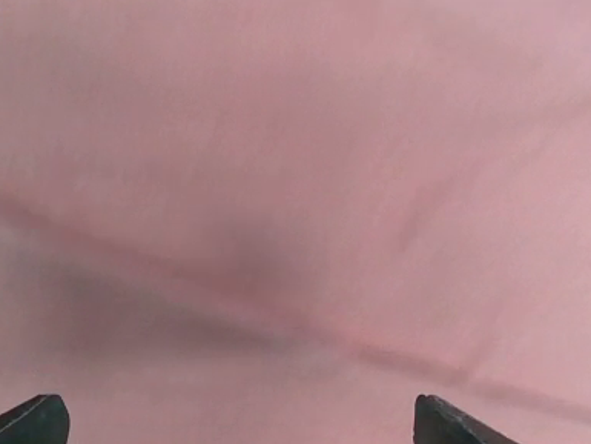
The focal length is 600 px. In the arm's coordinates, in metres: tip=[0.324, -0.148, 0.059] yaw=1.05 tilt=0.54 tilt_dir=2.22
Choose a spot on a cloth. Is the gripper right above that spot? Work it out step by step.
Cloth: at (261, 211)
Going straight down, the gripper lands at: (209, 333)
Gap right in the picture ≈ 0.017 m
Gap up in the picture ≈ 0.039 m
Picture right, in the arm's axes = (cos(yaw), sin(yaw)) = (cos(1.05), sin(1.05)) = (0.498, 0.867)
Picture up, in the arm's axes = (-sin(yaw), cos(yaw)) = (-0.867, 0.498)
Move = gap right · picture right + gap up · picture up = 0.017 · (0.498, 0.867) + 0.039 · (-0.867, 0.498) = (-0.025, 0.034) m
Goal = tip + move = (0.324, -0.148) + (-0.025, 0.034) = (0.299, -0.114) m
Length of the move = √((-0.025)² + 0.034²) = 0.042 m
Lined up (within 0.02 m)? 0.042 ≥ 0.02, so no
